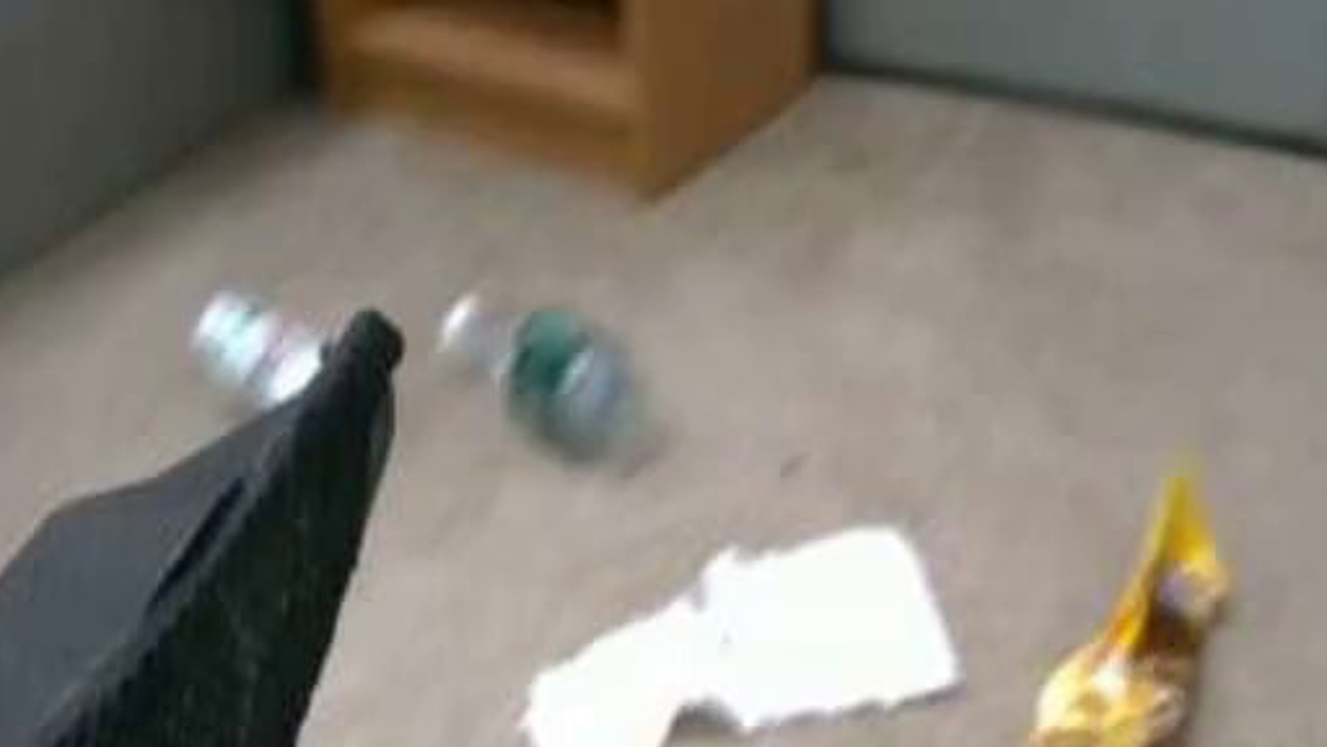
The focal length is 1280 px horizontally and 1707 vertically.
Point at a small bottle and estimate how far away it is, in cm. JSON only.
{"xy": [561, 379], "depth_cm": 78.2}
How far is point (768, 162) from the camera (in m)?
1.180
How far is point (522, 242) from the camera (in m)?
1.043
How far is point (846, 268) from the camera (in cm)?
101.7
